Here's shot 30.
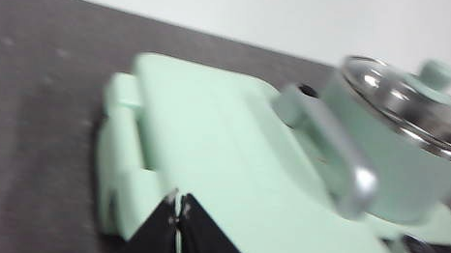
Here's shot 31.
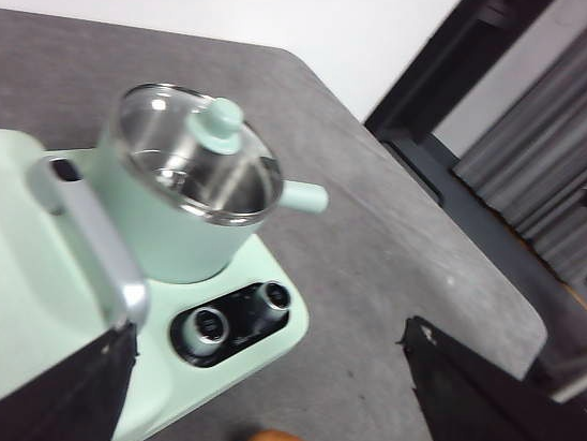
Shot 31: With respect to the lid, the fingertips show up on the right side of the frame.
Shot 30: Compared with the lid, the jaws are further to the left in the image.
